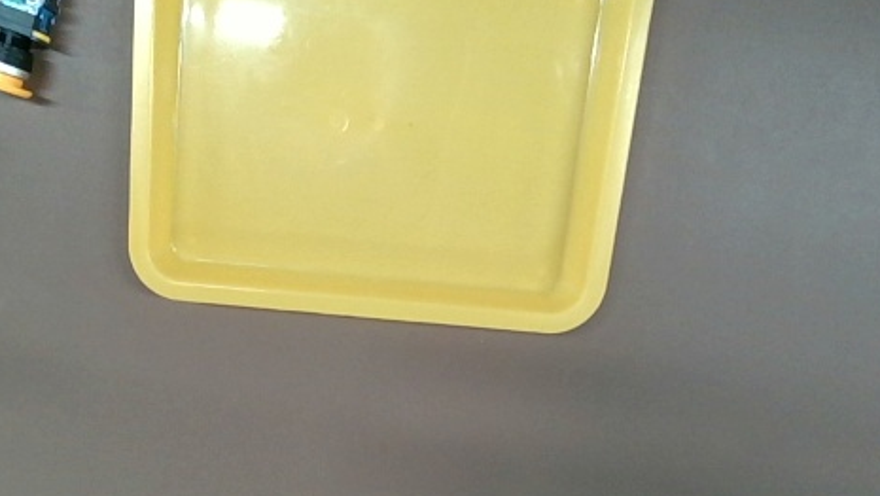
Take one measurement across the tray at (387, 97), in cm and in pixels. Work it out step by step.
Real size ≈ 33.2 cm
Opposite edges: (134, 91), (630, 134)
Size in the image = √((630 − 134)² + (134 − 91)²) = 498 px
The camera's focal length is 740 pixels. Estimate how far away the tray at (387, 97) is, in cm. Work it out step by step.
Depth = focal length × real size / size in the image = 740 × 33.2 / 498 = 49.3 cm
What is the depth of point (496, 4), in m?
0.49
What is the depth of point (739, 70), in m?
0.50
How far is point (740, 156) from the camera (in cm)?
50.8
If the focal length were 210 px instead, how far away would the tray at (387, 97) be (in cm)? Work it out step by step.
Depth = focal length × real size / size in the image = 210 × 33.2 / 498 = 14.0 cm
